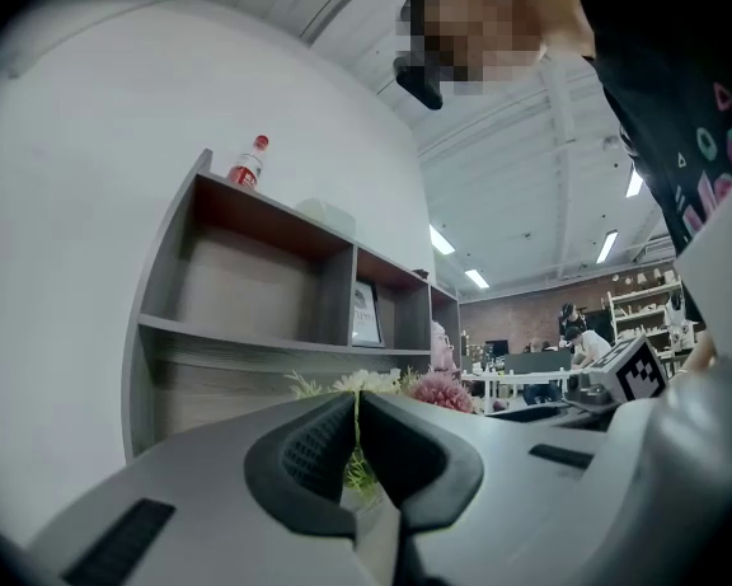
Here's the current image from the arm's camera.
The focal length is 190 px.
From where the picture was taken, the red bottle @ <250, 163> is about 33 cm away.
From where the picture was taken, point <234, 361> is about 31 cm away.
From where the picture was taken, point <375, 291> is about 62 cm away.
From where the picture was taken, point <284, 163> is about 45 cm away.
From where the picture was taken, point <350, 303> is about 38 cm away.
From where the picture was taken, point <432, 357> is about 57 cm away.
